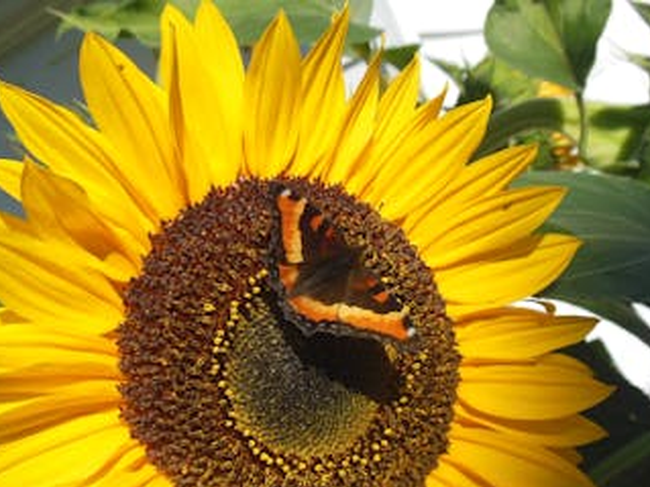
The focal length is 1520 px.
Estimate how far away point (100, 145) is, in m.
0.48
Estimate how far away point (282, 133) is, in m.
0.51
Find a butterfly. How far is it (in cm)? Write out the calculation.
Location: (329, 278)
Opposite edges: (272, 188), (386, 341)
Span in pixels = √((386 - 272)² + (341 - 188)²) = 191 px
Physical span ≈ 6.1 cm
Depth = focal length × physical span / span in pixels = 1520 × 6.1 / 191 = 48.5 cm
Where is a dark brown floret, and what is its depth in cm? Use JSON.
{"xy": [282, 380], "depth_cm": 53.8}
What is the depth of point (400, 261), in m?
0.54
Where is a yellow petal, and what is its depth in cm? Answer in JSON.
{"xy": [33, 469], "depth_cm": 47.4}
